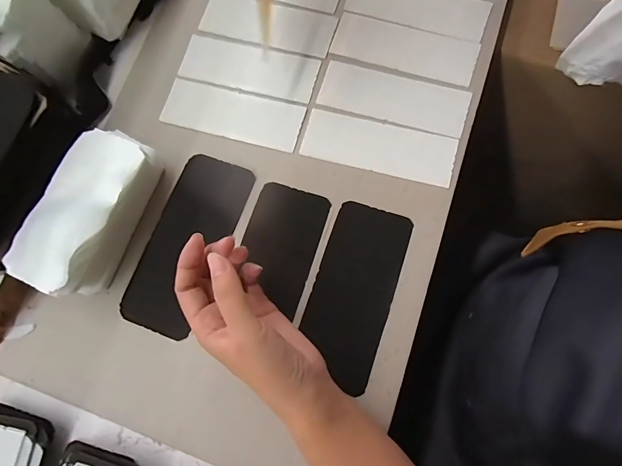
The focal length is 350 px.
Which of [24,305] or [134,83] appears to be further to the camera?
[134,83]

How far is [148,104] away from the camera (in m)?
0.38

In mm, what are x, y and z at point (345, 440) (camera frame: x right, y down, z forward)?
(23, 142, 239)

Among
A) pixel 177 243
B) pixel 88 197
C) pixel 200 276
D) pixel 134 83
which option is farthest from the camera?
pixel 134 83

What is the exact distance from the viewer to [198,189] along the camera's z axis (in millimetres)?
354

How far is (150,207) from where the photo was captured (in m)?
0.35

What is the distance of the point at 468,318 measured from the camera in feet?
1.36

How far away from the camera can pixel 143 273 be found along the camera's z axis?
1.113ft

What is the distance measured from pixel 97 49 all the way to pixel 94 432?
15.09 inches

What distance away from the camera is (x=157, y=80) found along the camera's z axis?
0.38 meters

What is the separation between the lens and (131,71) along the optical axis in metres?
0.39

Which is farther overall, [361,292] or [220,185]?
[220,185]

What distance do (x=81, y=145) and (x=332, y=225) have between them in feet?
0.80

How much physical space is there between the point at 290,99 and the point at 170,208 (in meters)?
0.17

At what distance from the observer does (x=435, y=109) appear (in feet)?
1.15

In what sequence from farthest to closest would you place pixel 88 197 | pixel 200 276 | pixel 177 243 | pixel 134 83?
pixel 134 83, pixel 177 243, pixel 88 197, pixel 200 276

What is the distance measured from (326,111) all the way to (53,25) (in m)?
0.28

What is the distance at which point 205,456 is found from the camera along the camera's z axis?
305mm

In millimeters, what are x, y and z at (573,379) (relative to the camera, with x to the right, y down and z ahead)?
(181, 101, 242)

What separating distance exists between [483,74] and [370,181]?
0.16 m

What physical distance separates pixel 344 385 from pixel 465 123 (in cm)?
27.4

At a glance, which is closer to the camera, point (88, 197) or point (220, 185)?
point (88, 197)

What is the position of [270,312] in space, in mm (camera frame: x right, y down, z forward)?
(-34, 66, 294)
